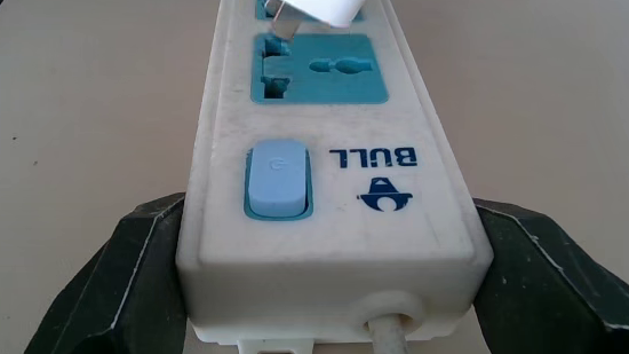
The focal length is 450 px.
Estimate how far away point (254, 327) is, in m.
0.08
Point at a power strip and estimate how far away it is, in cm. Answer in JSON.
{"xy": [331, 220], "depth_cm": 8.0}
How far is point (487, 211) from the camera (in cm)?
8.4
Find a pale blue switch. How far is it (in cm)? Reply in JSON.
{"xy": [277, 174], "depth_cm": 8.3}
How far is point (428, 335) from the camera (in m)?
0.09
